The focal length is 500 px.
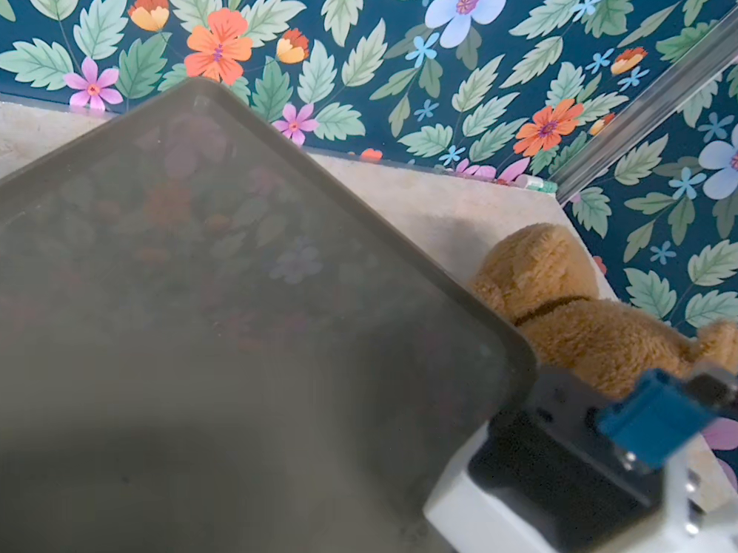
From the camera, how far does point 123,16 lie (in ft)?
1.52

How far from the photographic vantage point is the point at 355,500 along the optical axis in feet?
0.53

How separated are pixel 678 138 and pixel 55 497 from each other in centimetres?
88.8

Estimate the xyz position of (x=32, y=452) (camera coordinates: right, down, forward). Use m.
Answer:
(-0.091, 0.045, 0.113)

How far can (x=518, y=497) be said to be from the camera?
119 mm

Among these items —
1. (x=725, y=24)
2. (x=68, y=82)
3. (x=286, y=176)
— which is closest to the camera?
(x=286, y=176)

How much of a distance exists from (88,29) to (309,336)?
1.449 feet

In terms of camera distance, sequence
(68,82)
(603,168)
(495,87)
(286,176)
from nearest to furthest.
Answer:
(286,176), (68,82), (495,87), (603,168)

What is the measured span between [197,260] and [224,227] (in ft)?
0.07

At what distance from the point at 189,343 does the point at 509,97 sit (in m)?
0.68

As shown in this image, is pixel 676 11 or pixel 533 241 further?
pixel 676 11

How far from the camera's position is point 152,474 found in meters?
0.13

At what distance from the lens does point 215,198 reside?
205 mm

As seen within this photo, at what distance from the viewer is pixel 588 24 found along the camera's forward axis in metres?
0.71

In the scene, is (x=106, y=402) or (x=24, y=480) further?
(x=106, y=402)

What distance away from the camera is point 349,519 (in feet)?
0.51

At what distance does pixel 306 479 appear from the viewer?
6.15 inches

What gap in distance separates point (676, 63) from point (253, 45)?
0.57 meters

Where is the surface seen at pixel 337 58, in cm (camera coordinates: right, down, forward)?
(-4.3, -23.0, 59.9)

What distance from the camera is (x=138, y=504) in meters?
0.12

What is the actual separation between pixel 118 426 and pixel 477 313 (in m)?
0.17

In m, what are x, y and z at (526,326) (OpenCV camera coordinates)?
(0.147, 0.050, 0.566)

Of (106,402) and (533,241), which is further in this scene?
(533,241)
